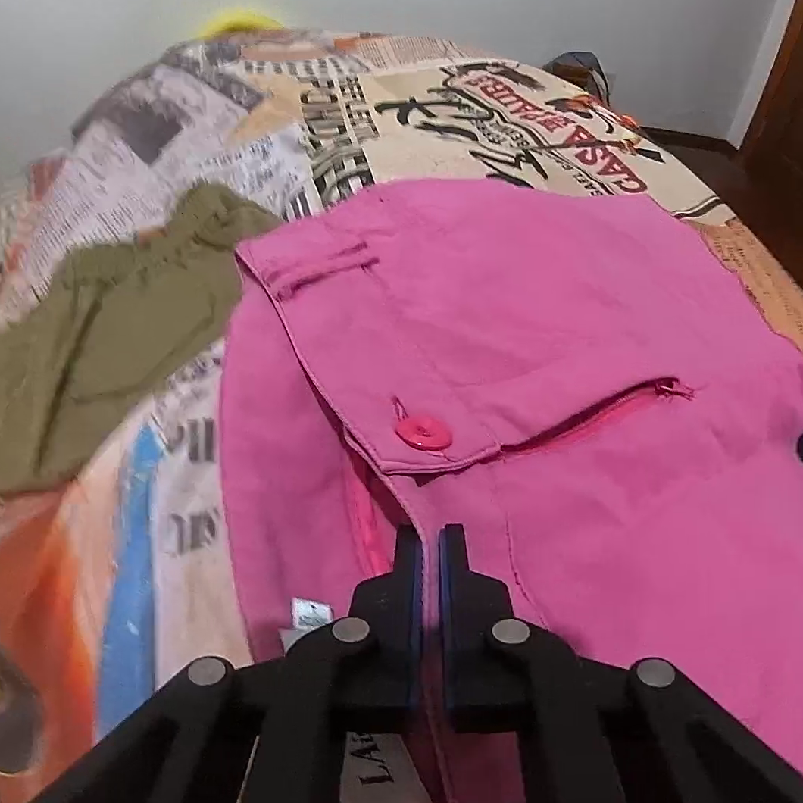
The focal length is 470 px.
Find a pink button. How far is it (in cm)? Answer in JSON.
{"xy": [419, 431], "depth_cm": 14.4}
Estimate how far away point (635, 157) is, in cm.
36.5
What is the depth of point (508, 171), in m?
0.31
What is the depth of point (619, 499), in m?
0.15
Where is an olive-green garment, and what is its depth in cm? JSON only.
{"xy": [65, 397], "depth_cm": 24.0}
